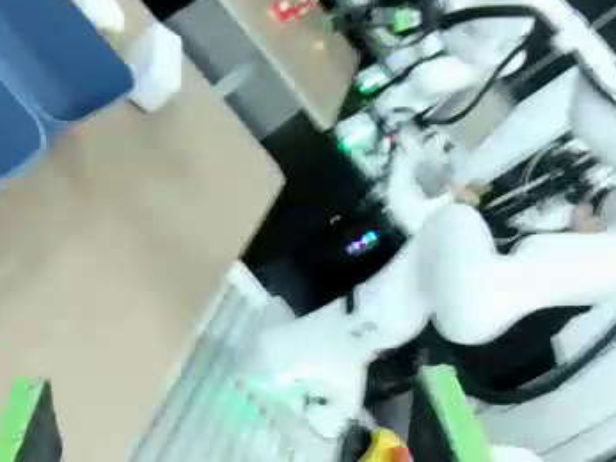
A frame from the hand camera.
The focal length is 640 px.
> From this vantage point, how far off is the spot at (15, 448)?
4 in
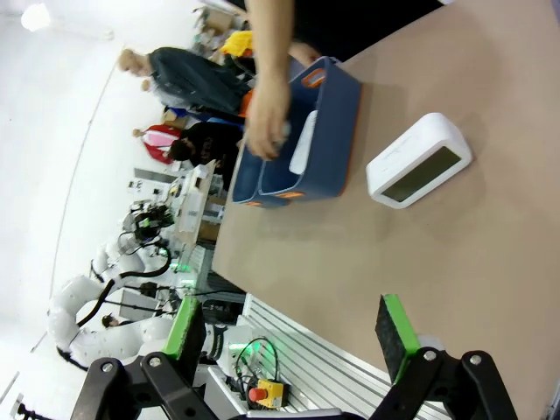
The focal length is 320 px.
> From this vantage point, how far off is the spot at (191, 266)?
92 in
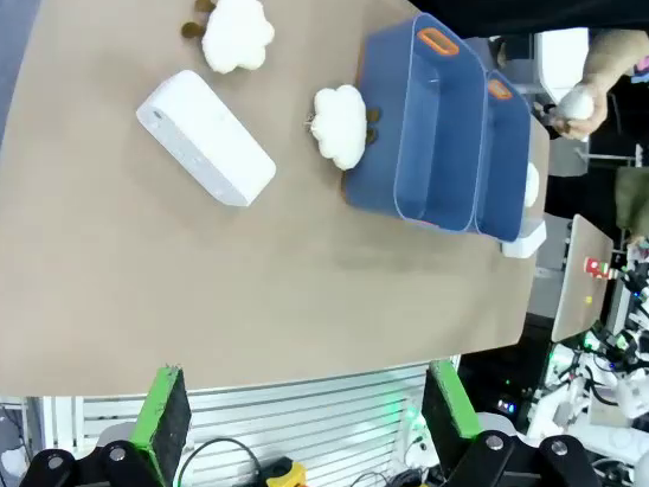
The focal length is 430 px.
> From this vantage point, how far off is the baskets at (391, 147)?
20 in
